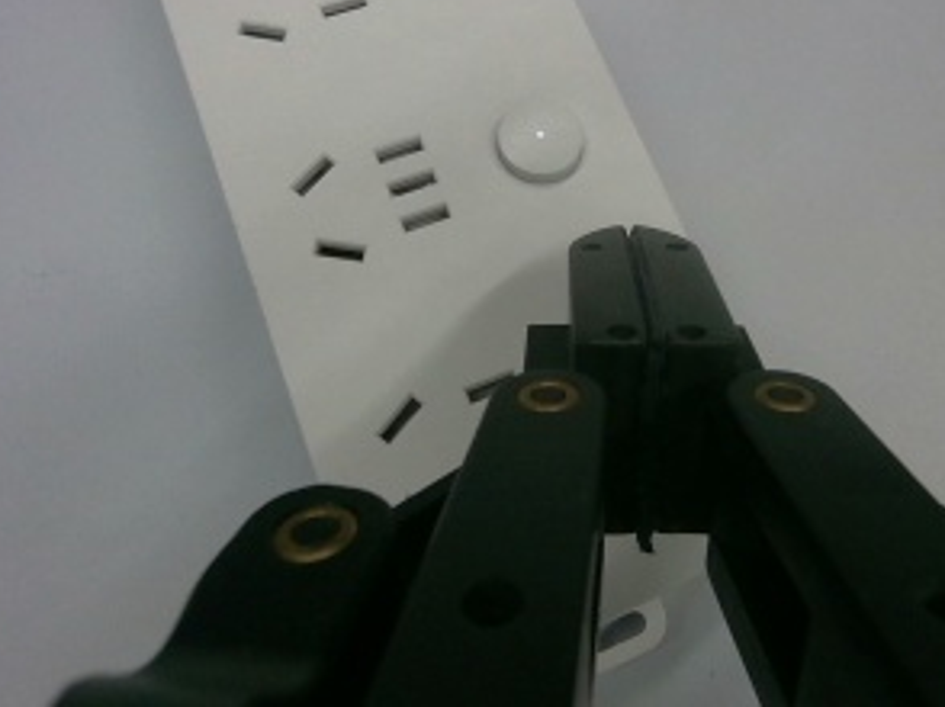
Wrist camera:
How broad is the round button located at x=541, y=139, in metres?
About 0.014 metres.
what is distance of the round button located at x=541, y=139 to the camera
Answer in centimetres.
About 11.8 centimetres.
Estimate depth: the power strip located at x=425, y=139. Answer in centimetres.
About 11.8 centimetres.
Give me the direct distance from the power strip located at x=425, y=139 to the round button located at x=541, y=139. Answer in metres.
About 0.019 metres.
